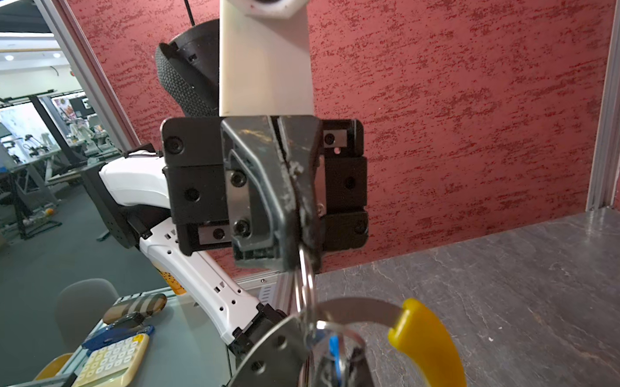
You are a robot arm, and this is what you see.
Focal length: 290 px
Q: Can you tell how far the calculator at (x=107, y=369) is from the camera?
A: 25.0 inches
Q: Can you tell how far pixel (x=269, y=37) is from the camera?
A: 5.4 inches
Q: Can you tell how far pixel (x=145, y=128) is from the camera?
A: 26.5 inches
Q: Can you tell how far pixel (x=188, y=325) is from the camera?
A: 28.1 inches
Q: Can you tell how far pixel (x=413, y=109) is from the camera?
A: 24.2 inches
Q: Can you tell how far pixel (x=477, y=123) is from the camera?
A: 24.2 inches
